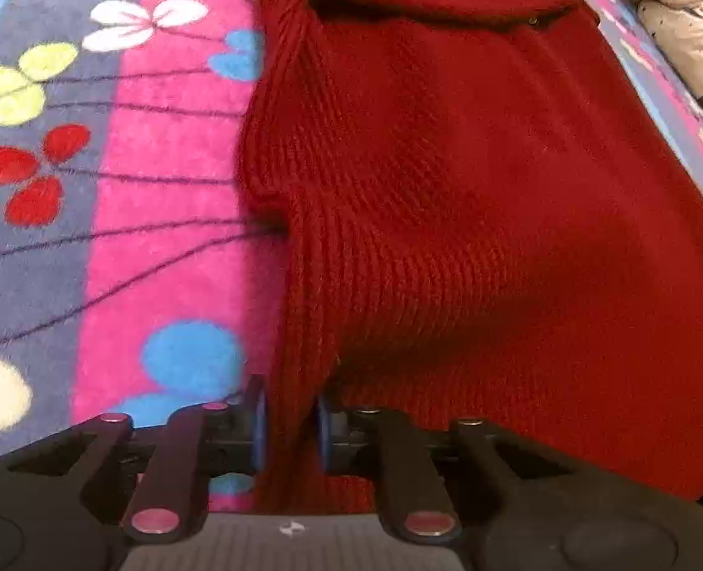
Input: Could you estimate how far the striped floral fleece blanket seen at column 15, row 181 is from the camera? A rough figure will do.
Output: Somewhere near 17 cm.
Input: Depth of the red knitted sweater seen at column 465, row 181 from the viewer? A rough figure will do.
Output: About 24 cm.
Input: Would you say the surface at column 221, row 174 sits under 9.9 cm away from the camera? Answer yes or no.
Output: No.
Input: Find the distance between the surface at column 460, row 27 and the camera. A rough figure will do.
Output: The camera is 34 cm from the surface at column 460, row 27.
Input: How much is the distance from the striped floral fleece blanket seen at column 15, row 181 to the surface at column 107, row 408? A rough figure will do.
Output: I'd say 12 cm.
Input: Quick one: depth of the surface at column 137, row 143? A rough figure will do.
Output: 20 cm, roughly.
